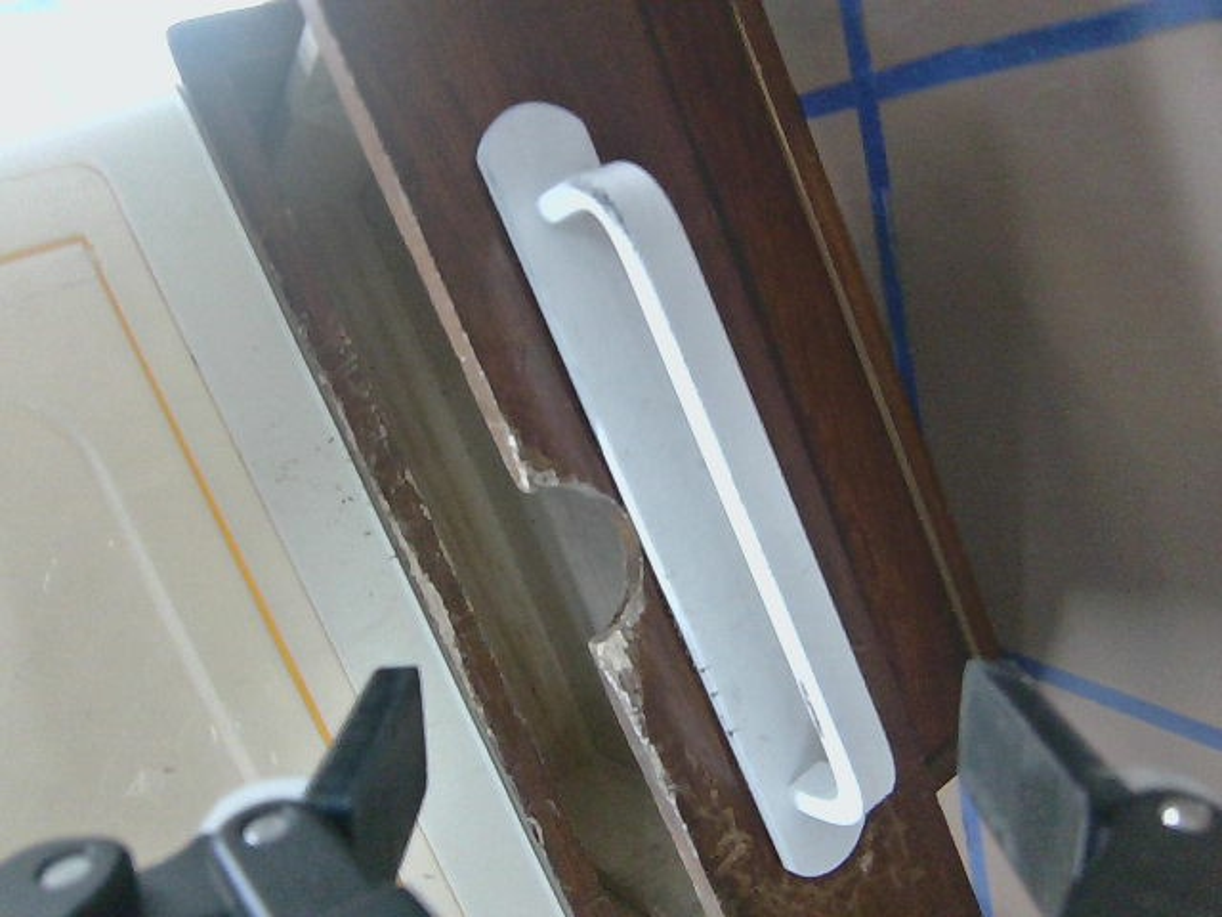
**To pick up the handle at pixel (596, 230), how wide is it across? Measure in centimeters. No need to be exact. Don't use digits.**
four centimetres

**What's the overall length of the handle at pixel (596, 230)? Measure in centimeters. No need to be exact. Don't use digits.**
nineteen centimetres

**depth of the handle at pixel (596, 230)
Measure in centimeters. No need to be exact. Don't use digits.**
twenty centimetres

